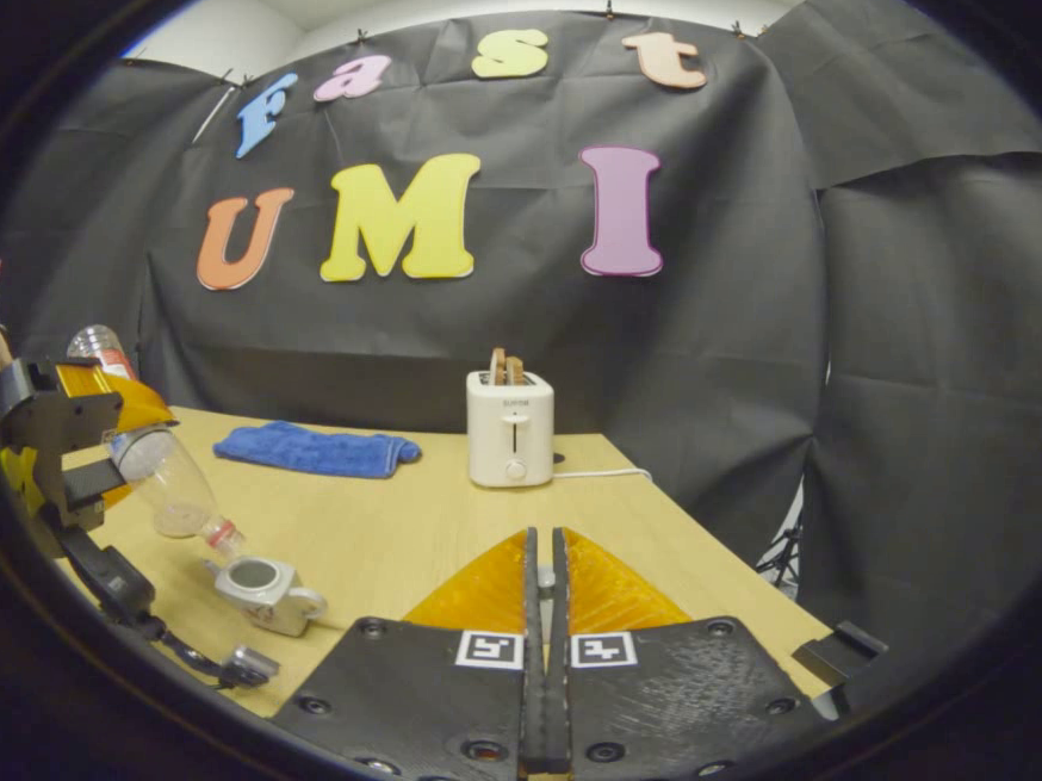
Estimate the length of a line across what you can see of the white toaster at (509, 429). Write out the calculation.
Physical size ≈ 12.0 cm
Edge pixels: (467, 429), (553, 429)
Size in the image = 553 - 467 = 86 px
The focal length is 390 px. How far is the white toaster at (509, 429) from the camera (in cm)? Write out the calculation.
Distance from the camera = focal length * physical size / size in the image = 390 * 12.0 / 86 = 54.4 cm
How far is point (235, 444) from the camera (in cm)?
52.5
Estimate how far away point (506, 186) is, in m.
0.665
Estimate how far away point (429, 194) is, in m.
0.672
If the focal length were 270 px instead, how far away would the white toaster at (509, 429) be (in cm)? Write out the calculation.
Distance from the camera = focal length * physical size / size in the image = 270 * 12.0 / 86 = 37.7 cm
